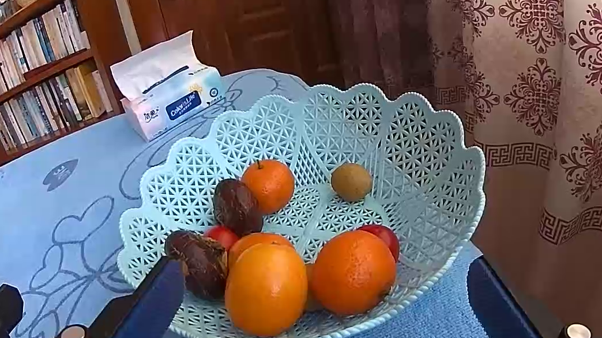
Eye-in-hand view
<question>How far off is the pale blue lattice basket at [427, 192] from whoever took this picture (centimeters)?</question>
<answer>21.4 centimeters, roughly.</answer>
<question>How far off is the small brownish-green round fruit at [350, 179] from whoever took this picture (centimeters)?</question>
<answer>23.7 centimeters, roughly.</answer>
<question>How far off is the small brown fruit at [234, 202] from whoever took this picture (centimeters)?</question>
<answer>21.7 centimeters, roughly.</answer>
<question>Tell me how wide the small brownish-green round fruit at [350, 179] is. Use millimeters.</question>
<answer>About 27 millimeters, judging by the image.</answer>
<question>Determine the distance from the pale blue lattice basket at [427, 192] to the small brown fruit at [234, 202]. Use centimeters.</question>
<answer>That's roughly 12.1 centimeters.</answer>
